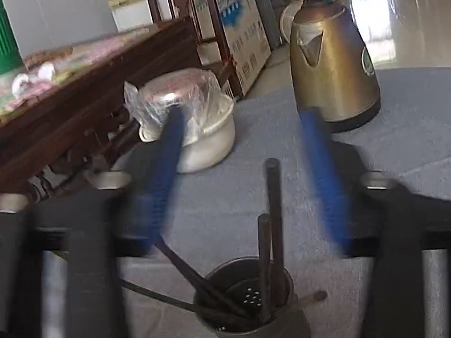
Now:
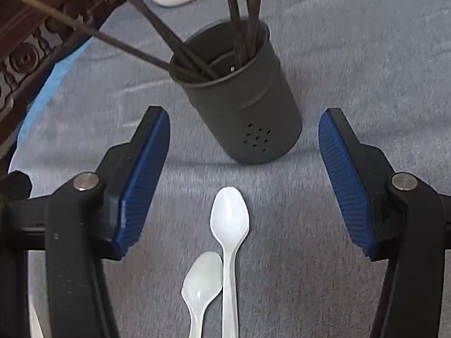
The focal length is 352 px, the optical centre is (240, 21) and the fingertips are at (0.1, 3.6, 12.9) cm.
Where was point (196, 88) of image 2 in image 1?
[223, 334]
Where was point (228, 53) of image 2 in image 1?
[246, 280]
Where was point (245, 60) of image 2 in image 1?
[270, 318]
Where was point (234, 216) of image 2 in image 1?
out of view
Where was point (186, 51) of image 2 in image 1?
[208, 287]
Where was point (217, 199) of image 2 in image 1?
out of view
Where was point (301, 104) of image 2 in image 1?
[312, 319]
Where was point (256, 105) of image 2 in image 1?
out of view
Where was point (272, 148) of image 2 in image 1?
out of view
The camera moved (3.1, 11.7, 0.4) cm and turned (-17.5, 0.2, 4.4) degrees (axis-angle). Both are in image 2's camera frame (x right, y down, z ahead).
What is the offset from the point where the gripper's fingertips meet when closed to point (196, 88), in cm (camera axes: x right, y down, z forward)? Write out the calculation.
In image 1: (223, 334)
Lens distortion: too large to triangulate
Depth by eye: about 23.3 cm
Right of the camera = (x - centre x) * depth / focal length = (196 - 240) * 23.3 / 352 = -2.9 cm
Down from the camera = (y - centre y) * depth / focal length = (88 - 21) * 23.3 / 352 = 4.4 cm
From the fingertips = (right, down, depth) - fingertips = (-2.9, 4.4, 23.3) - (0.1, 3.6, 12.9) = (-3.0, 0.8, 10.4) cm
Between the fingers? no
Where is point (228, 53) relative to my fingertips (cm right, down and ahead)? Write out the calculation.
In image 1: (246, 280)
Lens distortion: too large to triangulate
Depth by eye: about 29.3 cm
Right of the camera = (x - centre x) * depth / focal length = (228 - 240) * 29.3 / 352 = -1.0 cm
Down from the camera = (y - centre y) * depth / focal length = (53 - 21) * 29.3 / 352 = 2.7 cm
From the fingertips = (right, down, depth) - fingertips = (-1.0, 2.7, 29.3) - (0.1, 3.6, 12.9) = (-1.1, -0.9, 16.4) cm
Between the fingers? no
